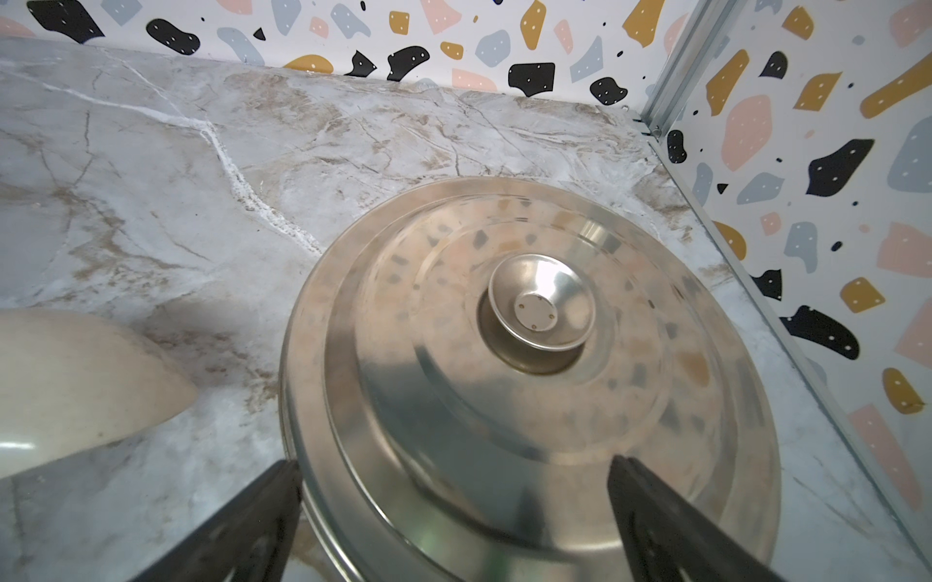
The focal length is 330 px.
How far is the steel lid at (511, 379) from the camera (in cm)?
17.4
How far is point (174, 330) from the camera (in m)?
0.17
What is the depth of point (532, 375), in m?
0.16
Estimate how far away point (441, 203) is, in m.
0.24
